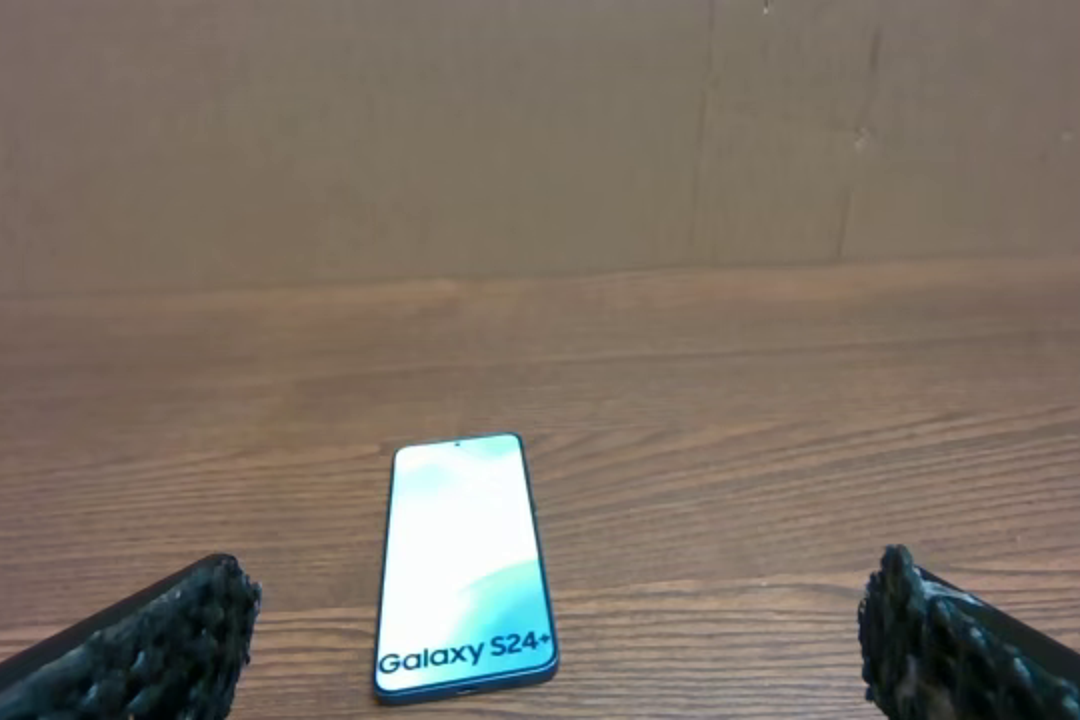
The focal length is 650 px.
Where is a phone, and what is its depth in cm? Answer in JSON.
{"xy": [467, 637], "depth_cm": 26.9}
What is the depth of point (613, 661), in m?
0.27
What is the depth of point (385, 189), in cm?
57.9
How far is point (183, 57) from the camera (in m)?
0.52
